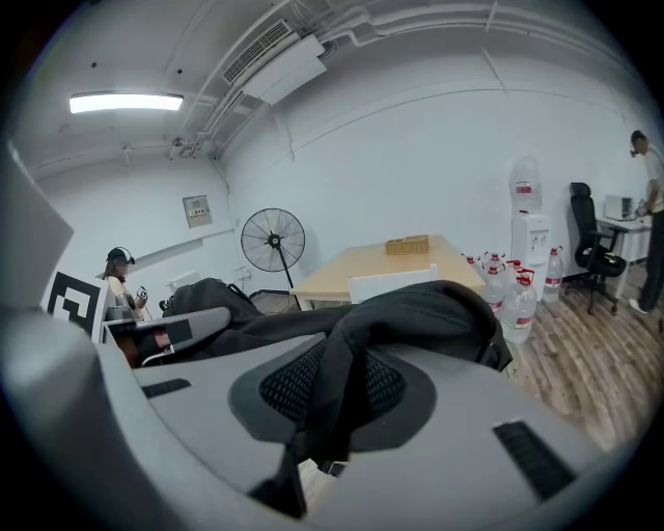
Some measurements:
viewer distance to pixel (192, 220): 2.37 metres
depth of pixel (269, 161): 2.20 metres
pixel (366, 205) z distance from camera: 1.77 metres
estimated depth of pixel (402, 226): 1.66 metres
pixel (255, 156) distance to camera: 2.30 metres
